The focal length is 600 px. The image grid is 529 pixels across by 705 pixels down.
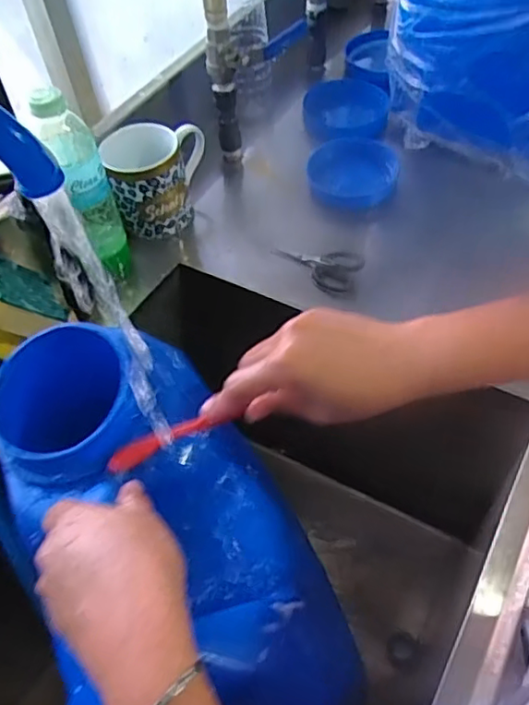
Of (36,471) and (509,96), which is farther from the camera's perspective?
(509,96)

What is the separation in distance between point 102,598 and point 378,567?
0.620m

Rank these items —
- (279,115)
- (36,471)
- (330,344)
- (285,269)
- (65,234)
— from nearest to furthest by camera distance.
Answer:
(65,234) → (330,344) → (36,471) → (285,269) → (279,115)

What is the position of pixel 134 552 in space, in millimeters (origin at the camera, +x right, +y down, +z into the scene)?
(-67, 103, 302)

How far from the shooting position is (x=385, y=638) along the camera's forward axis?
2.556 feet

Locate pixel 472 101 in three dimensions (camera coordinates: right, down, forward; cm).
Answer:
(25.3, -30.4, 73.7)

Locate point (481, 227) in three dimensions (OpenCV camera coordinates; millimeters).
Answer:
(263, -151, 725)

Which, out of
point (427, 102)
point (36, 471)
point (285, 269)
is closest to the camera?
point (36, 471)

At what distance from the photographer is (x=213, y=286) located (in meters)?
0.690

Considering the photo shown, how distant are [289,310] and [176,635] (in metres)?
0.425

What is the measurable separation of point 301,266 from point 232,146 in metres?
0.232

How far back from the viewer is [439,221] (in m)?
0.734

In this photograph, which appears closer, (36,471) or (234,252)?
(36,471)

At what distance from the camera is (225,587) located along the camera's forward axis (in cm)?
38.0

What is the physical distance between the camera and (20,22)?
706mm

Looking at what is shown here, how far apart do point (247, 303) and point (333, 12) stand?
64.3 cm

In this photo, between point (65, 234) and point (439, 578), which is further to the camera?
point (439, 578)

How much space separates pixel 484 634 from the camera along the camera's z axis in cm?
52.5

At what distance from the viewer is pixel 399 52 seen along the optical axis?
763 millimetres

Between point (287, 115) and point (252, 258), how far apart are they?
0.323m

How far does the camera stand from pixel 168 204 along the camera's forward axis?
0.702 metres

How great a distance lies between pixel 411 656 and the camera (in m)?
0.759

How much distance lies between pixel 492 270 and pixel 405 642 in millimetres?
494
